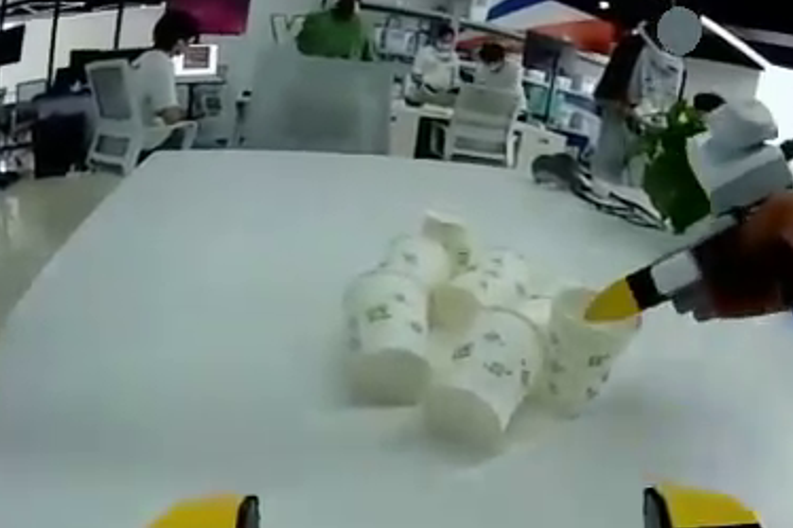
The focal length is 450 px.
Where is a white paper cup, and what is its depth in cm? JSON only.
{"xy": [384, 302], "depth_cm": 32.3}
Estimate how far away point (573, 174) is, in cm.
111.8
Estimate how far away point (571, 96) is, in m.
4.510
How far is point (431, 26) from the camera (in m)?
4.402
